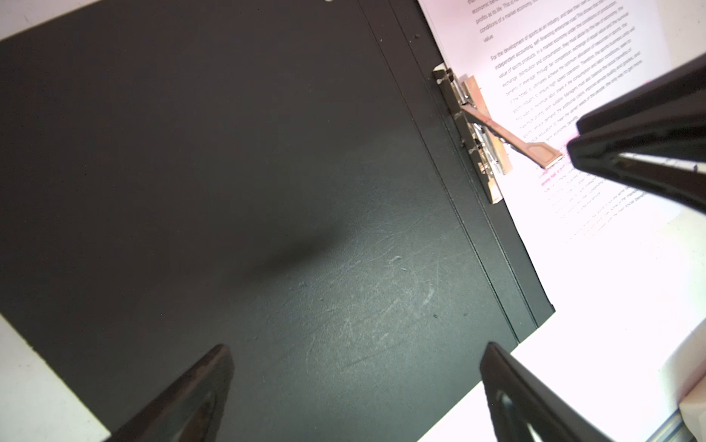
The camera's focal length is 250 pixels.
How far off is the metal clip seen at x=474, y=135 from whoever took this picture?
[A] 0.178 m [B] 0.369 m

[A]

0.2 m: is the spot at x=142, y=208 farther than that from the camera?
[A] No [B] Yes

[A]

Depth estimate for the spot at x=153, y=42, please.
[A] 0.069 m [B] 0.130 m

[B]

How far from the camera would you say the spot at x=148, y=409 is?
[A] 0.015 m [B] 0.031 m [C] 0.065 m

[C]

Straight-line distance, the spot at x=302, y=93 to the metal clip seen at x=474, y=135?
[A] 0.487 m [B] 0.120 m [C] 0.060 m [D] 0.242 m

[B]

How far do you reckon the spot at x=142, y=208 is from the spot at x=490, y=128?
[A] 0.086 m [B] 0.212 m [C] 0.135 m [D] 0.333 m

[B]

